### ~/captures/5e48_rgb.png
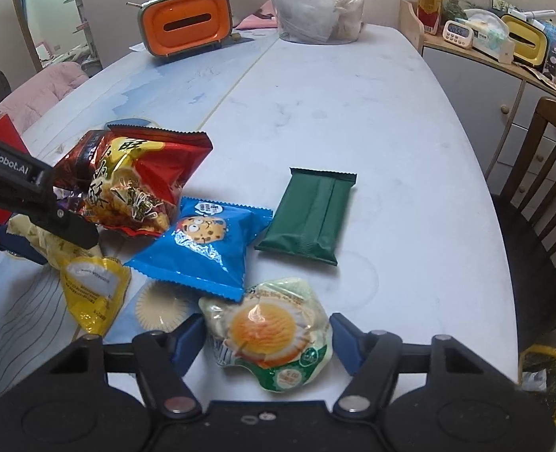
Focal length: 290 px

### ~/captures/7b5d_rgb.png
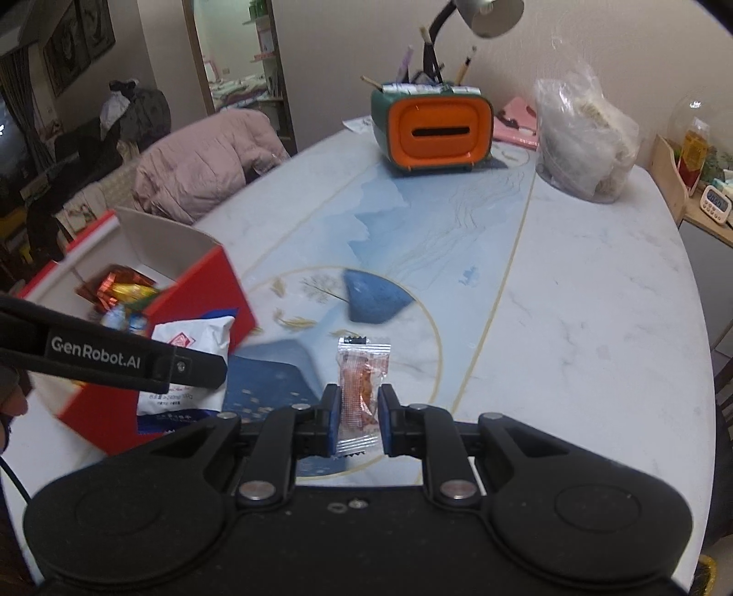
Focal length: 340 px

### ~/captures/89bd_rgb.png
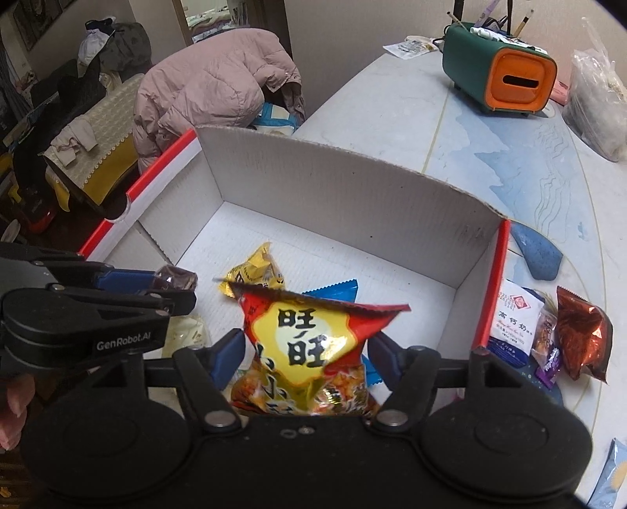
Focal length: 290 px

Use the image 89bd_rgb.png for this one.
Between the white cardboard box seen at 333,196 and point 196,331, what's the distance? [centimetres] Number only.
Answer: 15.2
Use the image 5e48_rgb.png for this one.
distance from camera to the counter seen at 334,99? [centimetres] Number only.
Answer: 34.6
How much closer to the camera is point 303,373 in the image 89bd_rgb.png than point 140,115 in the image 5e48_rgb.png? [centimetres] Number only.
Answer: 24.6
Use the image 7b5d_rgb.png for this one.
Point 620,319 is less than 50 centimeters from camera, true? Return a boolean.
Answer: True
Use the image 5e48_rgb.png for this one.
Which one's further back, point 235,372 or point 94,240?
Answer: point 94,240
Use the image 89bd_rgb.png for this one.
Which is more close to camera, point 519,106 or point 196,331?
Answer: point 196,331
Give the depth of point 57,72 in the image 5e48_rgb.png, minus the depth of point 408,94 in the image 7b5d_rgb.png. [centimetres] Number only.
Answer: 35.6
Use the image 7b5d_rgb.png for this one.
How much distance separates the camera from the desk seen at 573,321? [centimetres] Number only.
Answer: 31.7
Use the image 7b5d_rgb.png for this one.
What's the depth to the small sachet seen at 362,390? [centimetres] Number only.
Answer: 14.8
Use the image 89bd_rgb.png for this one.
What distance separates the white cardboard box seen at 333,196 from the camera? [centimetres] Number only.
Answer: 23.7
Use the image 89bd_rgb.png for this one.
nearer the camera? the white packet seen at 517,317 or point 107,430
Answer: point 107,430
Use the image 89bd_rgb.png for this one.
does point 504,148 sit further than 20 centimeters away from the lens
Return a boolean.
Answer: True
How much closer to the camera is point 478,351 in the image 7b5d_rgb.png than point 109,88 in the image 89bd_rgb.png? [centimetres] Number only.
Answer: 79.8
